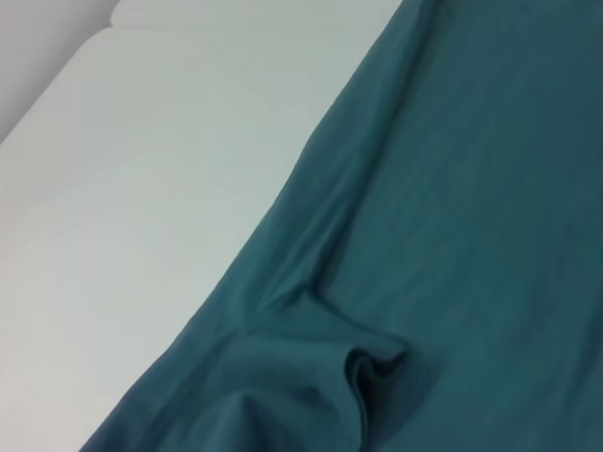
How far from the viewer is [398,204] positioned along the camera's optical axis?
0.451m

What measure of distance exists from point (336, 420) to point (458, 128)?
168 millimetres

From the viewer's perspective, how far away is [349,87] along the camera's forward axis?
522 millimetres

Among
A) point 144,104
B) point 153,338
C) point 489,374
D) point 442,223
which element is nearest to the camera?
point 489,374

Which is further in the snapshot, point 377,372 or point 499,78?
point 499,78

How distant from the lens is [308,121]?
54.5 cm

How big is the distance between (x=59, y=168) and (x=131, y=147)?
2.99 inches

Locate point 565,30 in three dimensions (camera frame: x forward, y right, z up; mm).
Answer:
(458, 139, 103)

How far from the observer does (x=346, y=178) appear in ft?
1.576

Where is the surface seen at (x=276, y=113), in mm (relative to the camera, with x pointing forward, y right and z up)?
(570, -16, 72)

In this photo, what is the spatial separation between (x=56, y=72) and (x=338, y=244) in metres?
0.455

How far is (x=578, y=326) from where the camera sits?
1.157 ft

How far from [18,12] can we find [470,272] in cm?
54.4

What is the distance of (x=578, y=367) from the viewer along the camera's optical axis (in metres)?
0.342

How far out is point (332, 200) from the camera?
1.567ft

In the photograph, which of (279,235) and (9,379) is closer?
(279,235)

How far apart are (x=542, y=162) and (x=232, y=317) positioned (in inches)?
6.93

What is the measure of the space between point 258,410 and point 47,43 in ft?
1.683

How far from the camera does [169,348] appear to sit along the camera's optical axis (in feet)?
1.555

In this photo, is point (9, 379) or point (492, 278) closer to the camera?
point (492, 278)

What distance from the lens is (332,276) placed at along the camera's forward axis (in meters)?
0.447

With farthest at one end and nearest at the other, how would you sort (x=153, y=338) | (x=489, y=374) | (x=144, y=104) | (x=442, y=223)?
(x=144, y=104), (x=153, y=338), (x=442, y=223), (x=489, y=374)

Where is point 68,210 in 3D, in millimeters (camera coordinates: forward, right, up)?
(646, -165, 11)
